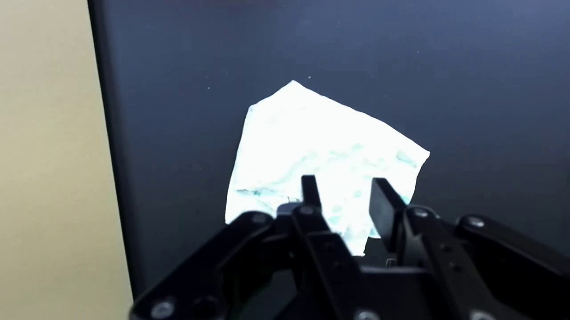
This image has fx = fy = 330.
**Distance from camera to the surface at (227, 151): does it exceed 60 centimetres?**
No

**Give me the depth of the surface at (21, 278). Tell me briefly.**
The surface at (21, 278) is at a depth of 36.9 centimetres.

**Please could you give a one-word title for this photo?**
Cloth

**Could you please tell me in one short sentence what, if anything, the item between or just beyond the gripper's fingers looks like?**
It looks like a crumpled white cloth lying on a dark surface.

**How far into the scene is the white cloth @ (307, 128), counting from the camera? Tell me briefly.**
Along the camera's viewing axis, the white cloth @ (307, 128) is 39.1 centimetres out.

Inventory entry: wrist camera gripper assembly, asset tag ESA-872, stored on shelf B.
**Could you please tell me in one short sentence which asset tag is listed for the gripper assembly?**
The listed asset tag is ESA-872.

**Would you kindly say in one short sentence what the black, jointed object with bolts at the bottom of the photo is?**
It is the robot's gripper.

